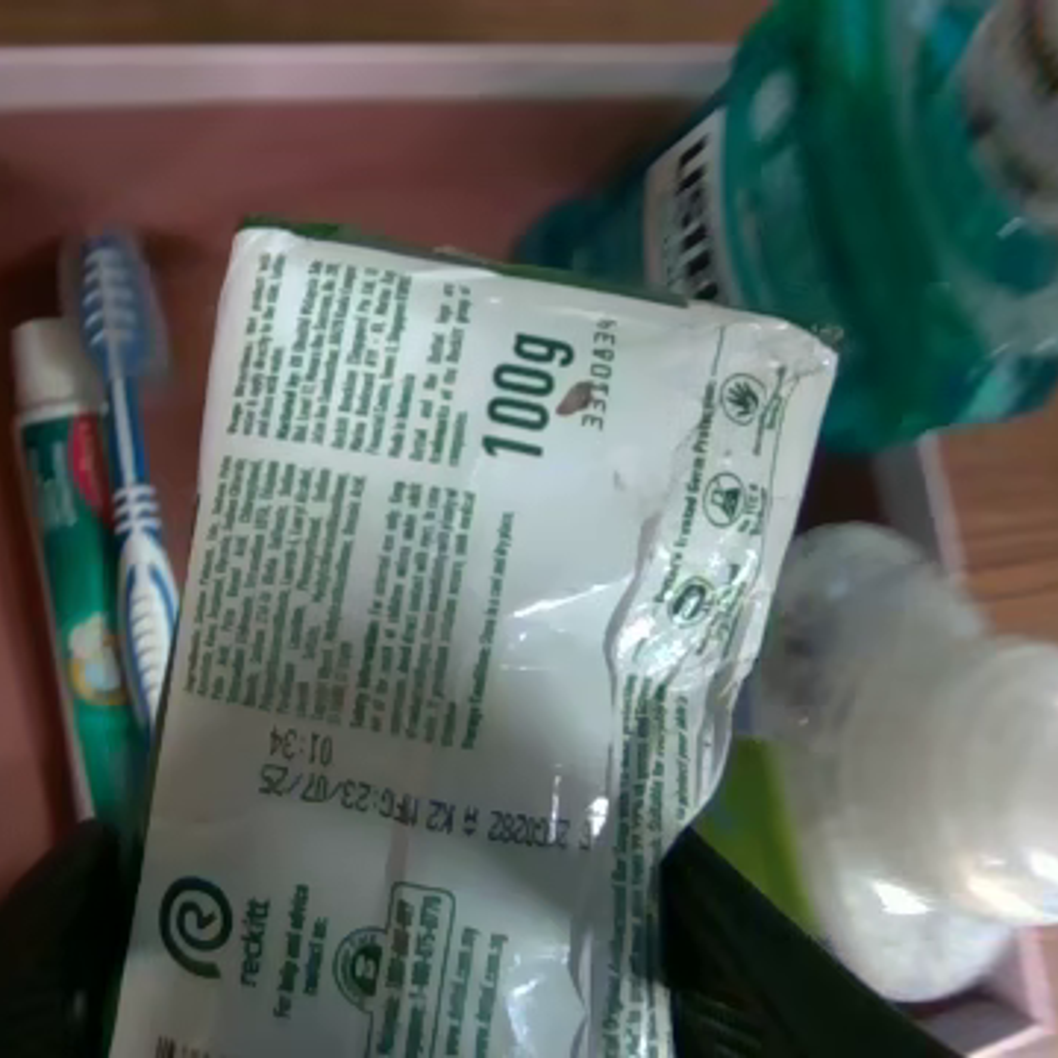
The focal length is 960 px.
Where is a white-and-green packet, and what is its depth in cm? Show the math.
Position in the image: (506, 439)
Edges: (180, 636), (727, 716)
Span in the image = sqrt((727 - 180)**2 + (716 - 636)**2) = 553 px
Physical span ~ 4.9 cm
Distance from the camera = focal length * physical span / span in the image = 960 * 4.9 / 553 = 8.5 cm
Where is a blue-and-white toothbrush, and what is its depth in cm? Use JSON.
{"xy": [113, 292], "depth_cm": 20.5}
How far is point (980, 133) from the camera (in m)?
0.125
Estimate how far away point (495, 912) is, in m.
0.082
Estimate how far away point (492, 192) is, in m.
0.228
